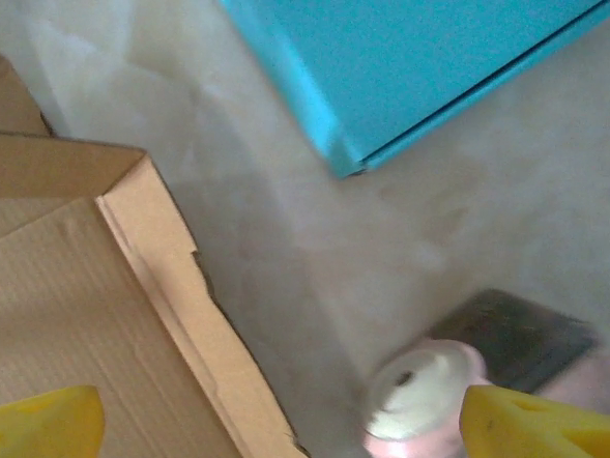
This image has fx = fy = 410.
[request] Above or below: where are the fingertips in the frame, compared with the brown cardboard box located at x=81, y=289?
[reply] In the frame, the fingertips are below the brown cardboard box located at x=81, y=289.
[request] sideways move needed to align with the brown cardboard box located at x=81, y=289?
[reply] About 8.4 cm to the left.
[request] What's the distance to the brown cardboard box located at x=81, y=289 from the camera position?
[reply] That's 17.0 cm.
